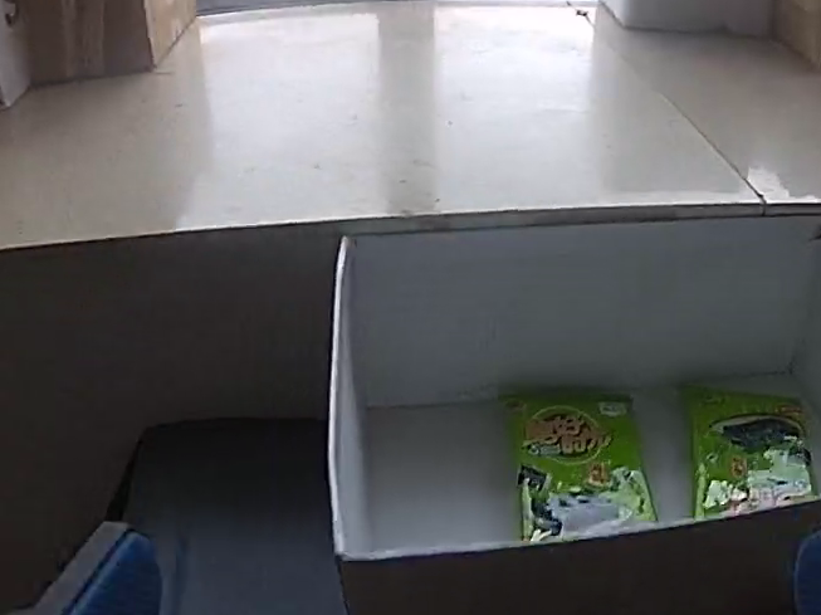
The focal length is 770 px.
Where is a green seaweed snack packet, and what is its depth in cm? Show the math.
Location: (577, 435)
Opposite edges: (518, 468), (639, 454)
Size in pixels = sqrt((639 - 518)^2 + (468 - 454)^2) = 122 px
True size: about 6.7 cm
Depth = focal length * true size / size in pixels = 770 * 6.7 / 122 = 42.3 cm
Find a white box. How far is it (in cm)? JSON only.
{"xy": [445, 322], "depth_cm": 43.1}
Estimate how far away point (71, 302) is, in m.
0.392
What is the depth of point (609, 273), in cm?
42.8
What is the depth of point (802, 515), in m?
0.251
